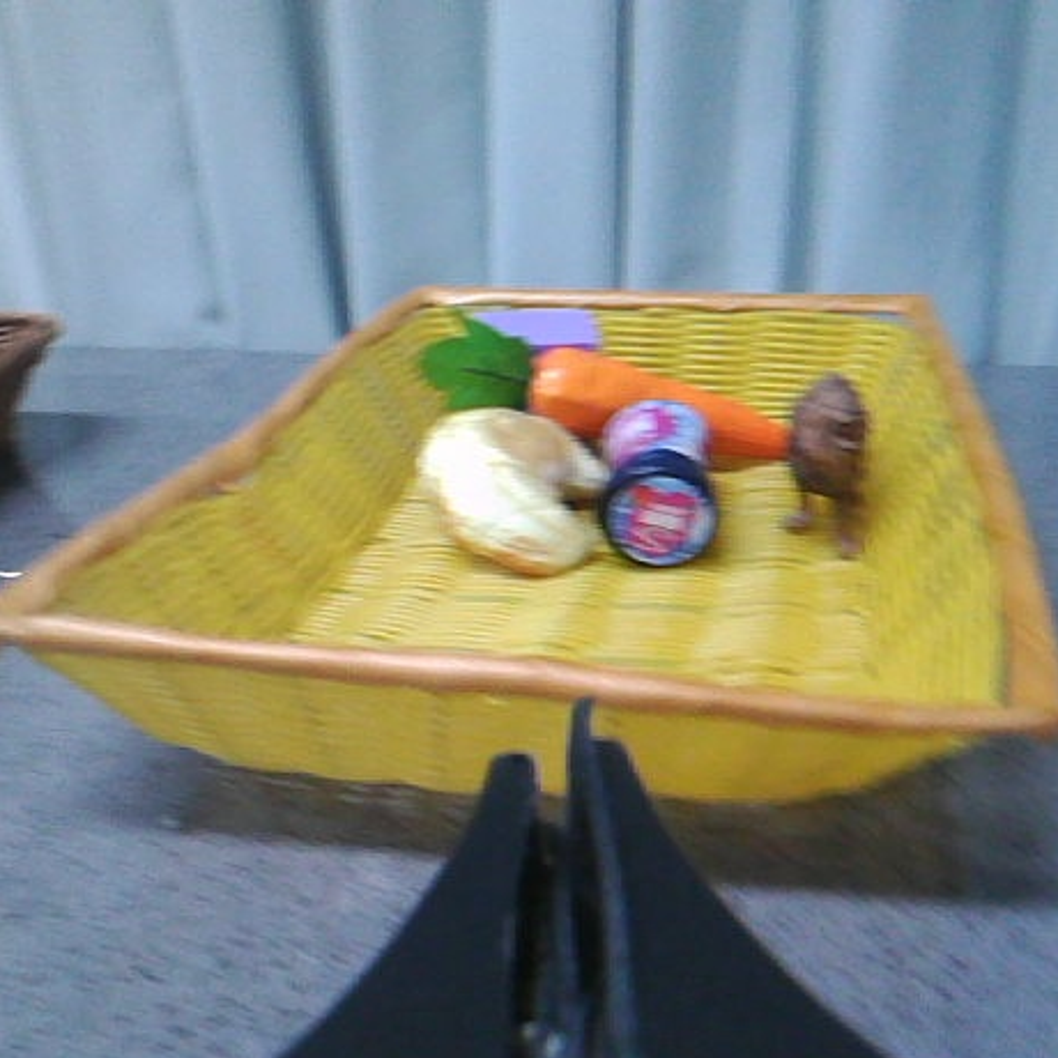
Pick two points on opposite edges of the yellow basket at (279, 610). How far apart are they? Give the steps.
Real size ~ 29.7 cm
Edges: (81, 532), (1033, 553)
Apparent size = sqrt((1033 - 81)**2 + (553 - 532)**2) = 952 px
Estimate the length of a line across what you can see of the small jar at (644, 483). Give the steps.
Real size ~ 4.1 cm
Edges: (608, 483), (709, 483)
Apparent size = 709 - 608 = 101 px
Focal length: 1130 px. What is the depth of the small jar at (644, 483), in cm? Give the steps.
Depth = focal length * real size / apparent size = 1130 * 4.1 / 101 = 45.9 cm
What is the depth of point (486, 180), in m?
0.739
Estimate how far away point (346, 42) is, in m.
0.697
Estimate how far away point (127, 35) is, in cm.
72.3
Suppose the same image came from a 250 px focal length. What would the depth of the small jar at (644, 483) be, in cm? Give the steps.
Depth = focal length * real size / apparent size = 250 * 4.1 / 101 = 10.1 cm
